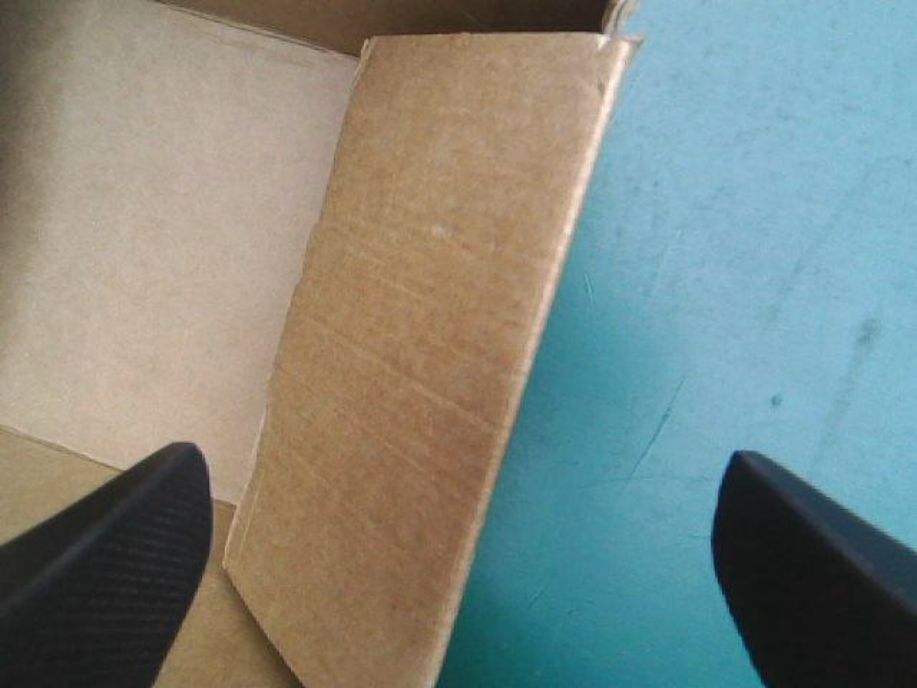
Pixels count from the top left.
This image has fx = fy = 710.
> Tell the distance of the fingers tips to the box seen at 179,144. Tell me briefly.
Estimated at 0.203 m.
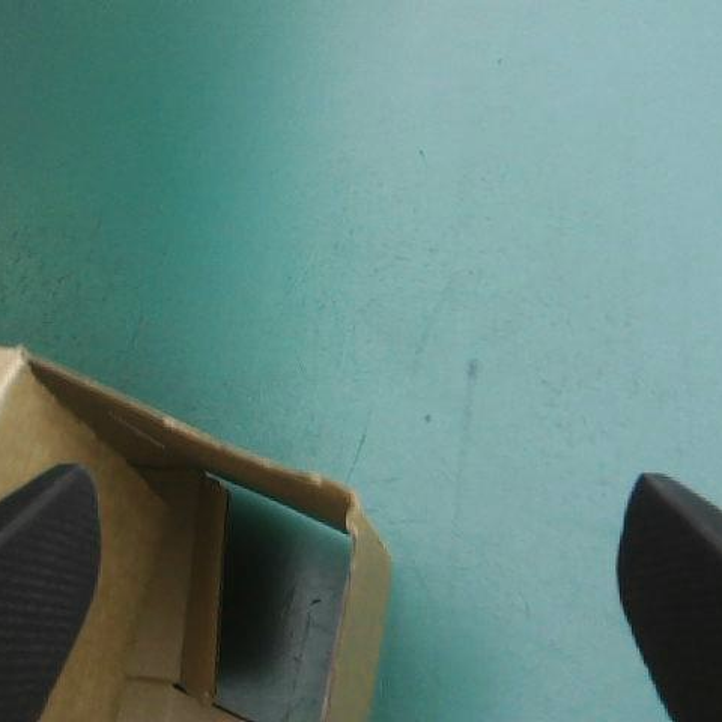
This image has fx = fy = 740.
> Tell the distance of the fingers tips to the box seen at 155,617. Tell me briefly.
Estimated at 0.278 m.
